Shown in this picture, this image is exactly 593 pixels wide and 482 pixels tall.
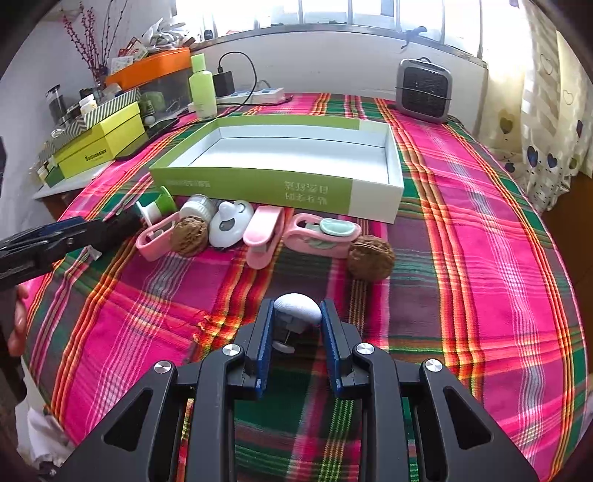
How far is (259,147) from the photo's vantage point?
271 mm

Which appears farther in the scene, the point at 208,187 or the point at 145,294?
the point at 208,187

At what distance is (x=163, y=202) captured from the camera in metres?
0.173

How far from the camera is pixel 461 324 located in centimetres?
11.2

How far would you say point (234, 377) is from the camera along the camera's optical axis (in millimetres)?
68

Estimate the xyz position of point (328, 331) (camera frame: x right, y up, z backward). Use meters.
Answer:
(0.014, -0.035, -0.091)

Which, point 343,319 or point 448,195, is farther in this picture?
point 448,195

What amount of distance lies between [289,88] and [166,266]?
0.658 m

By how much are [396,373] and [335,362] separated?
0.021 metres

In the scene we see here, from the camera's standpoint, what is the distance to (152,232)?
161mm

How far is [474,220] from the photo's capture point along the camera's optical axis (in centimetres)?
17.0

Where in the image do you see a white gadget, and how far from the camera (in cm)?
(228,223), 15.5 cm

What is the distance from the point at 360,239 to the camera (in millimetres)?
135

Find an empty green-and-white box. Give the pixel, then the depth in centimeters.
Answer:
(282, 185), 17.2 centimeters

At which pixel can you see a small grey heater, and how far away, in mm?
(424, 89), 315 mm

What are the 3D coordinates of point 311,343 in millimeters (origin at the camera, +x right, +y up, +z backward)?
(9, -51, -117)

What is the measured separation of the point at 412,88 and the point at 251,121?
0.333m

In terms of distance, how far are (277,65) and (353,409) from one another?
0.770 metres

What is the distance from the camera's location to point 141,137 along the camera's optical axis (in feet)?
1.230

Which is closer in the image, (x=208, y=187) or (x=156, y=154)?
(x=208, y=187)
